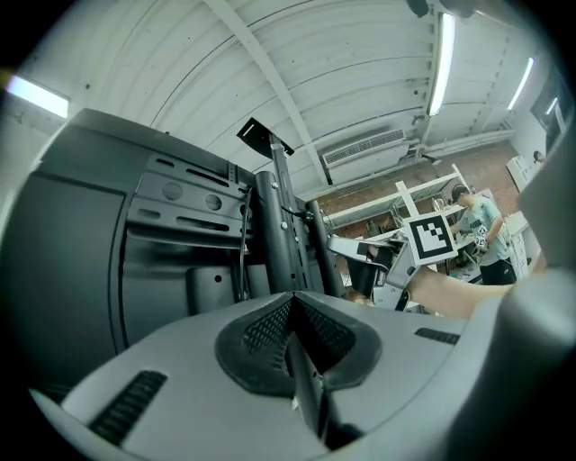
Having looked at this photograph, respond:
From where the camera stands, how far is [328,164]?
1867 mm

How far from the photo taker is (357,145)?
63.51 inches

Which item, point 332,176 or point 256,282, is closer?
point 256,282

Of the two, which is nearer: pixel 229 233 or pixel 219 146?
pixel 229 233

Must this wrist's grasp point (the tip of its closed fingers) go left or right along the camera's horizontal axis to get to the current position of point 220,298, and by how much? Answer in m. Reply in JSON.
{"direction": "left", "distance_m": 0.125}

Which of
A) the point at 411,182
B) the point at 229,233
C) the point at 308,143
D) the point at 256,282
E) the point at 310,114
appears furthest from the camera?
the point at 411,182

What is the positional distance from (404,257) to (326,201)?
2518 mm

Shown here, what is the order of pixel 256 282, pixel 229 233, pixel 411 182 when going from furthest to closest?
pixel 411 182 → pixel 256 282 → pixel 229 233

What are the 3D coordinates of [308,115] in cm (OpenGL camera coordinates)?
(22.2, 131.3, -132.7)

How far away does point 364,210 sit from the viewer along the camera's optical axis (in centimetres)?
169.4

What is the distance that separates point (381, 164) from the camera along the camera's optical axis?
1911mm

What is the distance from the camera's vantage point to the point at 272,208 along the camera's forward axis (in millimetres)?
250

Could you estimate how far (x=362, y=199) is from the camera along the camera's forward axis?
2.227 meters

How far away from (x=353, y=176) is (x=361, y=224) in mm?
858

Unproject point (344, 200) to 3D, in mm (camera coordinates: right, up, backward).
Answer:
(1008, 498, -2375)

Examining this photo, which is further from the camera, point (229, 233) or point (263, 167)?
point (263, 167)

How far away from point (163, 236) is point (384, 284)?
0.991 ft

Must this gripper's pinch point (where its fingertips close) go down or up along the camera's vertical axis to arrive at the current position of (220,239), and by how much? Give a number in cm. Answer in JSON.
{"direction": "up", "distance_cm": 3.5}

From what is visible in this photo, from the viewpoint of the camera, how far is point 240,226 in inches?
9.25

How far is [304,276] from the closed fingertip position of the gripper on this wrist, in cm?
22.5

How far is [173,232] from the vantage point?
0.149 m

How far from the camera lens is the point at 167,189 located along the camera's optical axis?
0.499ft

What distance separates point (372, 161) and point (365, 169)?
19.1 cm

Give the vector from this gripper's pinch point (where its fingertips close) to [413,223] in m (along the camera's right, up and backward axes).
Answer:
(0.156, 0.058, -0.033)

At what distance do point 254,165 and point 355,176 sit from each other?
1703mm

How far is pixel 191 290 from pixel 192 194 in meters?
0.158

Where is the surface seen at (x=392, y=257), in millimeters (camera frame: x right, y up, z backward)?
(140, -42, -156)
